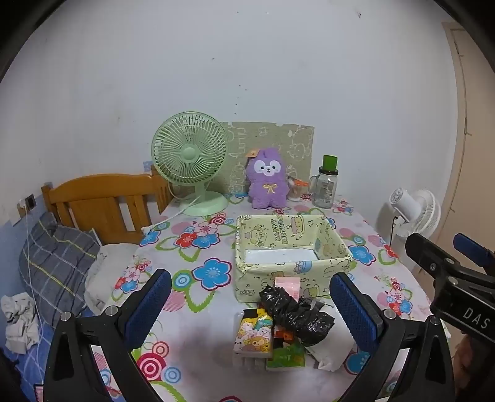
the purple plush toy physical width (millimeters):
126
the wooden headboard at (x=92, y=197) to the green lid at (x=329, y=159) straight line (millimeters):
1039
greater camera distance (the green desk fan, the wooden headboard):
wooden headboard
